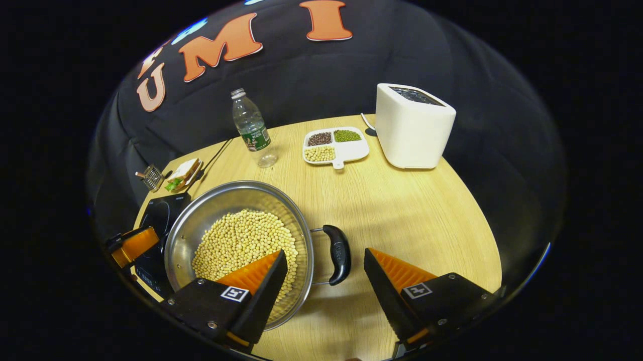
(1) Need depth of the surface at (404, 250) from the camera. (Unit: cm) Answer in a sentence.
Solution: From where the picture was taken, the surface at (404, 250) is about 19.4 cm away.
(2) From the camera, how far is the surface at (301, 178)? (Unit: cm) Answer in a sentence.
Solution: The camera is separated from the surface at (301, 178) by 33.7 cm.
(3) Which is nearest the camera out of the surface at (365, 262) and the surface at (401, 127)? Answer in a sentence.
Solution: Of the two, the surface at (365, 262) and the surface at (401, 127), the one nearest the camera is the surface at (365, 262).
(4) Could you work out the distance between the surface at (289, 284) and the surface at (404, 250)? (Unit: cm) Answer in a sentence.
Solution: From the surface at (289, 284) to the surface at (404, 250) it is 17.2 cm.
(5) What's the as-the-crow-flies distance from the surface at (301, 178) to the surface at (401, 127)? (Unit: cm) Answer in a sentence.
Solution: The estimated distance from the surface at (401, 127) to the surface at (301, 178) is 22.9 cm.
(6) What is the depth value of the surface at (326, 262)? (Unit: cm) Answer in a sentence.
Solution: The z-distance from the camera to the surface at (326, 262) is 20.2 cm.
